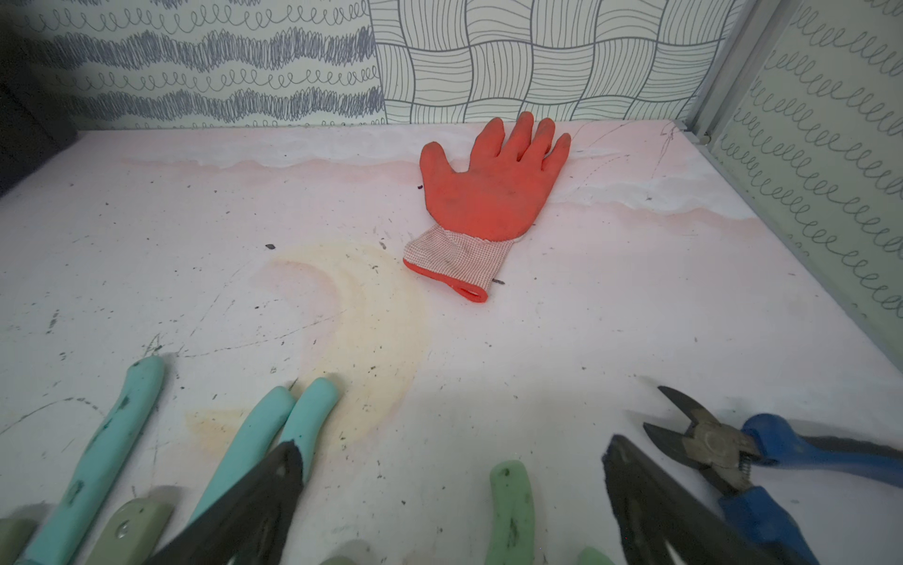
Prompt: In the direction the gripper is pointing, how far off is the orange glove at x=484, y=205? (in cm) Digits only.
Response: 18.0

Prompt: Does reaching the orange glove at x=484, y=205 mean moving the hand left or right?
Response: right

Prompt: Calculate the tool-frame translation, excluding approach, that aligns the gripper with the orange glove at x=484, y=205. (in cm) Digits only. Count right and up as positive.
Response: (2.7, 2.5)

